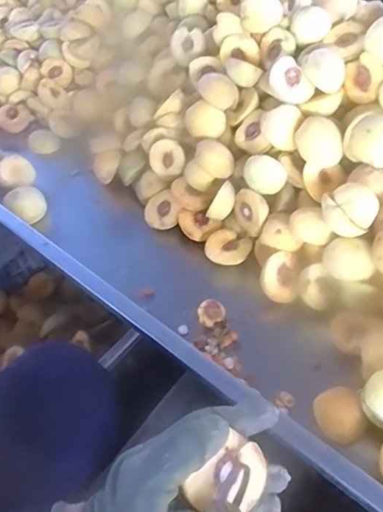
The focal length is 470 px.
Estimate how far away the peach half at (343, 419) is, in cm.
48.8
